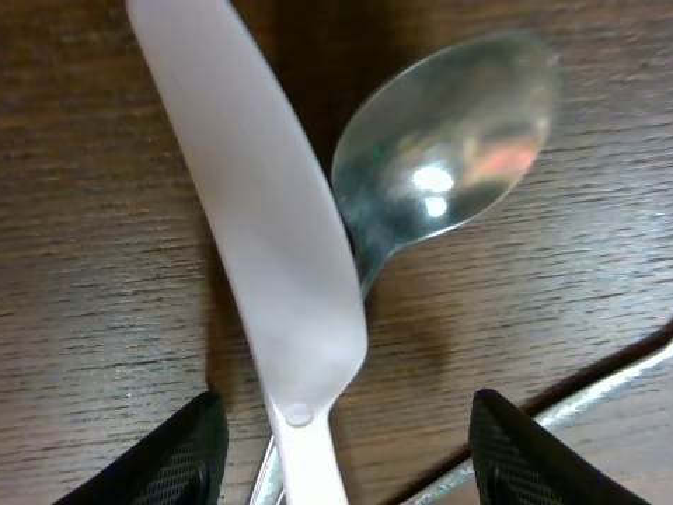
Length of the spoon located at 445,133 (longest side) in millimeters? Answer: 41
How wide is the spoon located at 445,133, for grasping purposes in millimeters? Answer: 25
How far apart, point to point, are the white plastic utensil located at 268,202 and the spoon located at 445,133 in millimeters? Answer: 28
